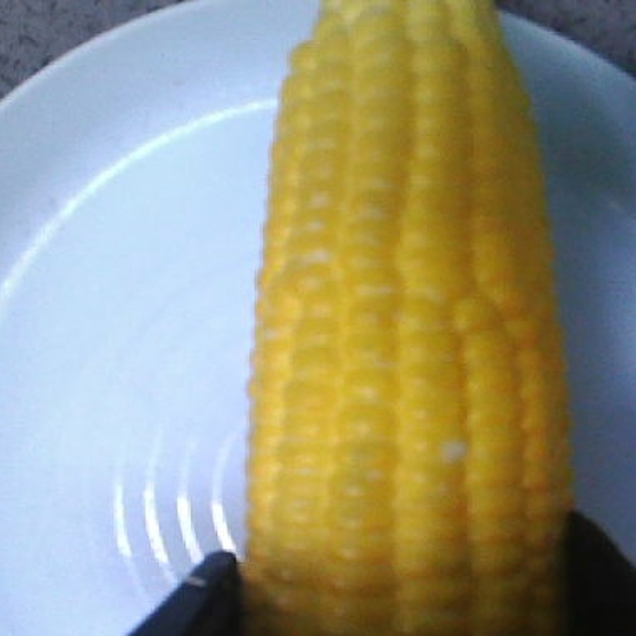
| L/R offset from the gripper to the plate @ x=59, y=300 | 7.1 centimetres left |
| tool tip to the plate along axis | 6.3 centimetres |
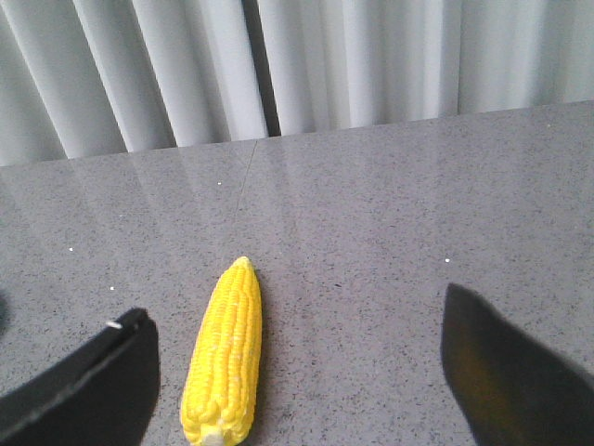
| L/R offset from the gripper to the corn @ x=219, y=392 | 5.1 centimetres left |
| tool tip to the corn along axis | 13.4 centimetres |
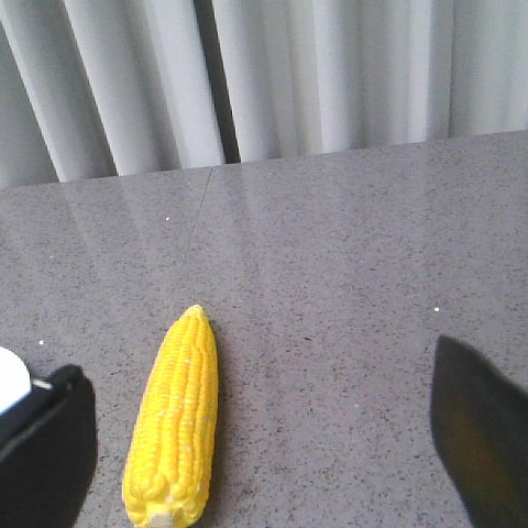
| L/R offset from the gripper to the corn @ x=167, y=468 | 5.2 centimetres left |
| tool tip to the corn along axis | 13.5 centimetres |
